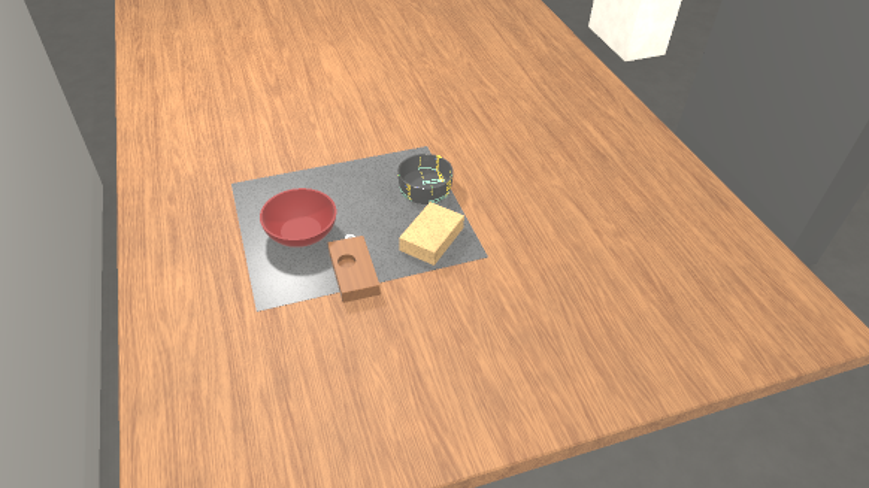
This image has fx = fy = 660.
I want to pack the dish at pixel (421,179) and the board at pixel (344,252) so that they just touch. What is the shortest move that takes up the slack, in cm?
11 cm

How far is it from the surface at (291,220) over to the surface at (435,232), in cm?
20 cm

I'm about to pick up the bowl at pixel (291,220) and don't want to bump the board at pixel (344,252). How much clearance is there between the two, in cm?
1 cm

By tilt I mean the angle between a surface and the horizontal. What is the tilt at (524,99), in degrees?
0 degrees

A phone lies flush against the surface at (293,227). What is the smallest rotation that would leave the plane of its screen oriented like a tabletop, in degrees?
1 degree

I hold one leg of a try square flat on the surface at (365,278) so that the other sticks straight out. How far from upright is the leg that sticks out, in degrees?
0 degrees

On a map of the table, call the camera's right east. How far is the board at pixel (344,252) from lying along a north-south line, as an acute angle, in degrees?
19 degrees

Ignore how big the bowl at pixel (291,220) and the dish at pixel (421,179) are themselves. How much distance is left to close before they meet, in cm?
11 cm

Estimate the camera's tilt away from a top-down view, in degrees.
45 degrees

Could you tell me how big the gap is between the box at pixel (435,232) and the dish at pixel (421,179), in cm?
2 cm

